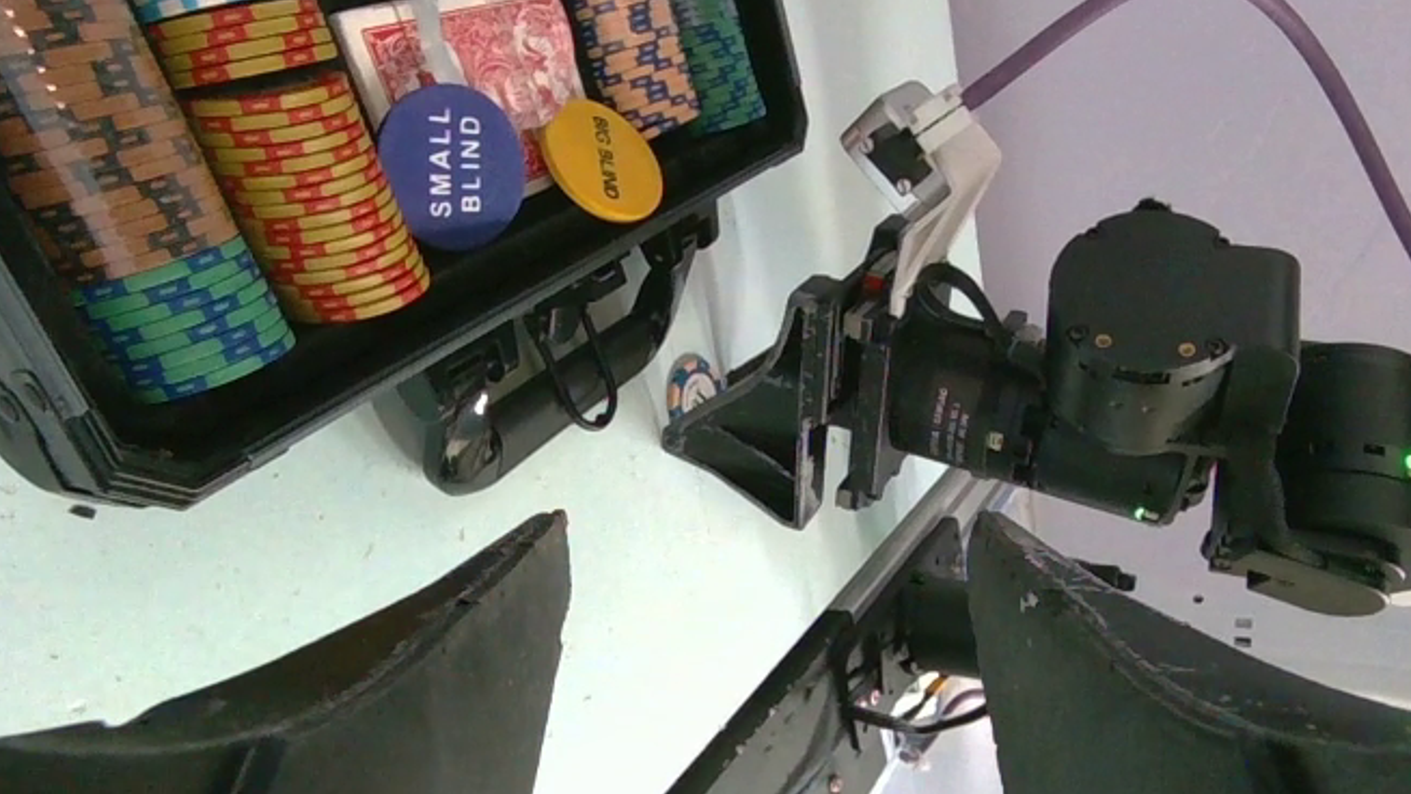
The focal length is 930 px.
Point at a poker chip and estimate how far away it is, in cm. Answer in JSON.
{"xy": [620, 9], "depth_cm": 32.9}
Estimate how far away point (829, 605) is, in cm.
56.3
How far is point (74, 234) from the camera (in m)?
0.18
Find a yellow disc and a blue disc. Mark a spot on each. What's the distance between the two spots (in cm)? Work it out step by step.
Yellow disc: pixel (596, 149), depth: about 32.0 cm
Blue disc: pixel (449, 145), depth: about 26.9 cm
Offset in the image plane: about 3.5 cm
Depth offset = 32.0 - 26.9 = 5.1 cm
Distance = sqrt(offset in the image plane^2 + depth offset^2) = sqrt(3.5^2 + 5.1^2) = 6.2 cm
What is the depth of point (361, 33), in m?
0.25
